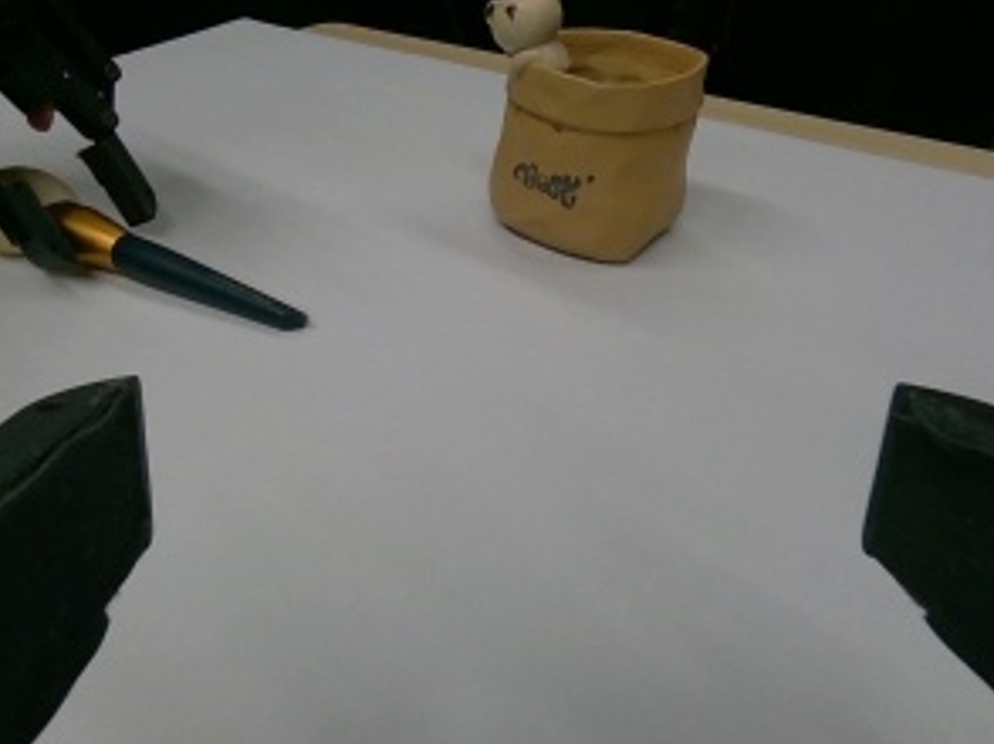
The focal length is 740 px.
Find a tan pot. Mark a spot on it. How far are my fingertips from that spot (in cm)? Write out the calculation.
Where the fingertips would meet: at (490, 387), depth ≈ 11.2 cm
Tan pot: at (596, 150), depth ≈ 28.3 cm
Forward = object depth - fingertip depth = 28.3 - 11.2 = 17.1 cm
Right of the fingertips ≈ 5.5 cm
Down from the fingertips ≈ -8.1 cm
Total distance = √(forward² + right² + down²) = √(17.1² + 5.5² + (-8.1)²) = 19.7 cm
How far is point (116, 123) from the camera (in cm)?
33.2
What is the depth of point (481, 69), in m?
0.530
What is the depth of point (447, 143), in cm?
42.3
